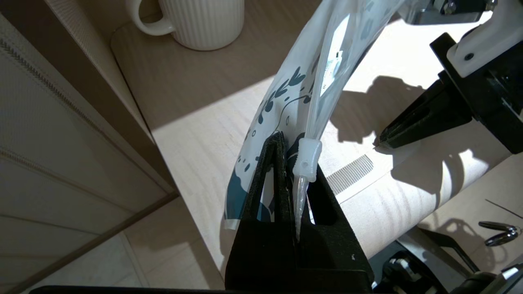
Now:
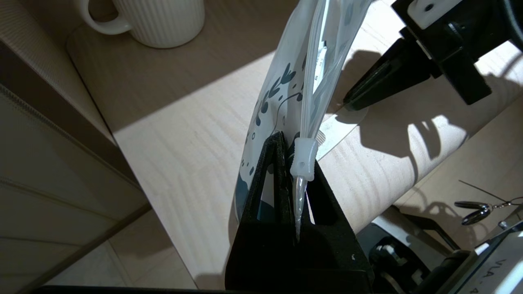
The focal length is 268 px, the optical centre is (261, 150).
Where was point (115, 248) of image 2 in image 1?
[130, 240]
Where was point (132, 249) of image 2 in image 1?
[146, 241]
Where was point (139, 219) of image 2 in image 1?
[154, 213]
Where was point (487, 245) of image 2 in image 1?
[515, 269]
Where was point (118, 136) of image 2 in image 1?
[156, 135]
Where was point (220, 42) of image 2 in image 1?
[257, 48]
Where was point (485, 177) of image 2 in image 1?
[508, 197]
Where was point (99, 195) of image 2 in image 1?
[120, 187]
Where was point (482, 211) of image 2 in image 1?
[509, 234]
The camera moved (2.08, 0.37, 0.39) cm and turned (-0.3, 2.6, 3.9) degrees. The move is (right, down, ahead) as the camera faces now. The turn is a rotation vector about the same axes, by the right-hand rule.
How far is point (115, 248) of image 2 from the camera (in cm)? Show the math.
In image 1: (130, 240)
Lens distortion: small
Without the rotation = (130, 240) rotated by (0.3, -2.6, -3.9) degrees = (121, 250)
Shift in x = 121 - 115 = 6 px, too small to triangulate
Depth by eye: about 91.8 cm
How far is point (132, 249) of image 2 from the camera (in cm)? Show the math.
In image 1: (146, 241)
Lens distortion: small
Without the rotation = (146, 241) rotated by (0.3, -2.6, -3.9) degrees = (138, 249)
Shift in x = 138 - 132 = 6 px, too small to triangulate
Depth by eye: about 92.3 cm
